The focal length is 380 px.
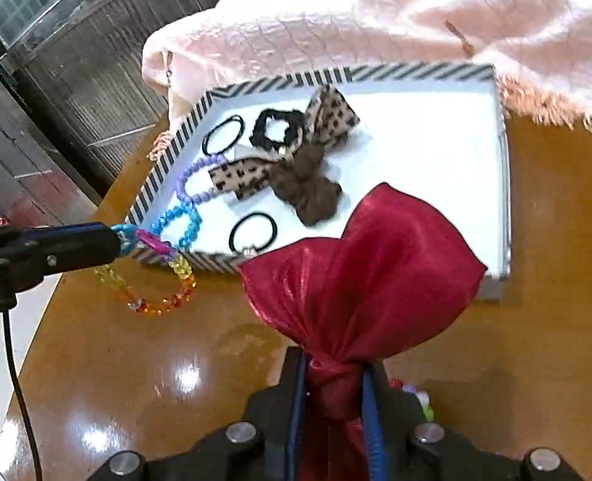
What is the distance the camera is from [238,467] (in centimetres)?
6.8

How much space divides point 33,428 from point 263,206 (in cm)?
34.0

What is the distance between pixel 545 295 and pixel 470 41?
28.7 centimetres

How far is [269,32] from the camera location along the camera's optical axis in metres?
0.391

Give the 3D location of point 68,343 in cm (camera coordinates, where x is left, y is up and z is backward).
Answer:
(24.3, -10.4, -33.9)

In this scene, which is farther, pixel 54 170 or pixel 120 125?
pixel 54 170

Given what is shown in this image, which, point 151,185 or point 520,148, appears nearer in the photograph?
point 520,148

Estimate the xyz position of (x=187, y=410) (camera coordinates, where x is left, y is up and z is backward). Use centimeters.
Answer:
(8.1, -12.2, -25.0)

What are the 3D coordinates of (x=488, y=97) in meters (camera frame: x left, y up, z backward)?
(-0.183, 0.142, -0.316)

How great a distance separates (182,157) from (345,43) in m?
0.220

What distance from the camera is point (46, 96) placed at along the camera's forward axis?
3.434ft

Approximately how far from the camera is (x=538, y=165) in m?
0.262

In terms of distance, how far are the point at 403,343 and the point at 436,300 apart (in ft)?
0.054

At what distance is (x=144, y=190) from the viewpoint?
366mm

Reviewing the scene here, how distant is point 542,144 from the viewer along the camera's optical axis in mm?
273

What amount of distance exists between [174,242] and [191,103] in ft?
0.625

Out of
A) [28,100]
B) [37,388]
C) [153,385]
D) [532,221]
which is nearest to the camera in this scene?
[532,221]

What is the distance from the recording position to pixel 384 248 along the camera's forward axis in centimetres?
10.2

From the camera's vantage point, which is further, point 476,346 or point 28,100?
point 28,100

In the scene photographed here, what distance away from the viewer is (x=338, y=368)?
10.2 centimetres

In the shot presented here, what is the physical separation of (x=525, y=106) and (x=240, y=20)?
12.84 inches

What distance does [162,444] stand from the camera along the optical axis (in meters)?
0.240

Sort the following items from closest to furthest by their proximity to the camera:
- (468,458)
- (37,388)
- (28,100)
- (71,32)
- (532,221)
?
(468,458), (532,221), (37,388), (71,32), (28,100)
